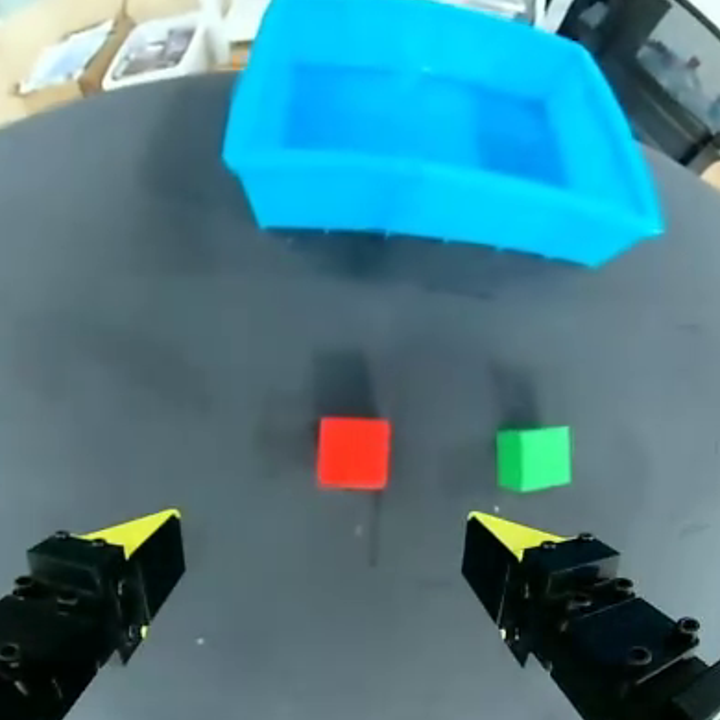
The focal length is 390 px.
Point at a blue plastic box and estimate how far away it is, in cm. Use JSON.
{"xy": [390, 115], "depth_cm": 22.1}
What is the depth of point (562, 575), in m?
0.052
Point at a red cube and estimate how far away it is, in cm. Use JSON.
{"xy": [353, 444], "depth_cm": 16.8}
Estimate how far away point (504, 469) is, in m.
0.186
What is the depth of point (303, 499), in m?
0.193
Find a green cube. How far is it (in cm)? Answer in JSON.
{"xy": [534, 458], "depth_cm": 16.7}
